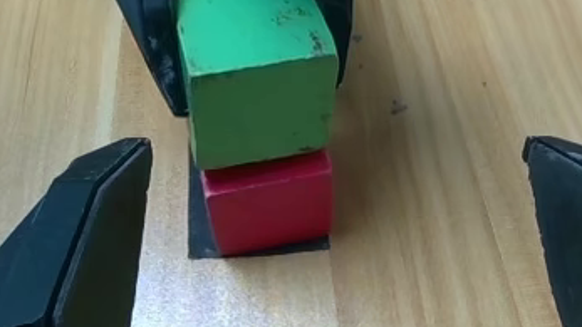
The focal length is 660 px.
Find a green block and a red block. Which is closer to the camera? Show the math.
Green block: pixel (254, 36), depth ≈ 18.0 cm
Red block: pixel (269, 203), depth ≈ 21.2 cm
Comparison: 18.0 < 21.2
Closer: green block
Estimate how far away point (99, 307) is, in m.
0.094
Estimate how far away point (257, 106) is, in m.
0.184
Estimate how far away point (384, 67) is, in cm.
28.1
